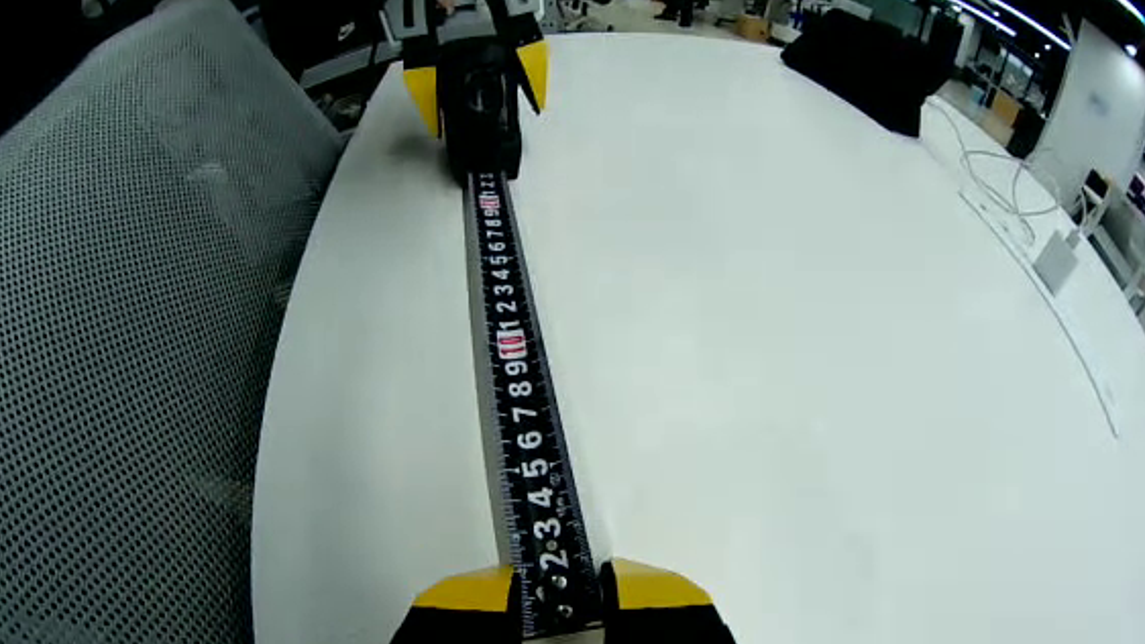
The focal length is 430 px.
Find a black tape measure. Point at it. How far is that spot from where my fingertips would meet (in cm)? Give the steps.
Where the fingertips would meet: at (566, 561), depth ≈ 12.5 cm
Black tape measure: at (536, 496), depth ≈ 13.0 cm
Forward = object depth - fingertip depth = 13.0 - 12.5 = 0.5 cm
Right of the fingertips ≈ -0.9 cm
Down from the fingertips ≈ -2.1 cm
Straight-line distance = √(forward² + right² + down²) = √(0.5² + (-0.9)² + (-2.1)²) = 2.3 cm
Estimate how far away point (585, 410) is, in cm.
16.3
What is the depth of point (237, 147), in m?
0.204
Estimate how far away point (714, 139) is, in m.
0.287
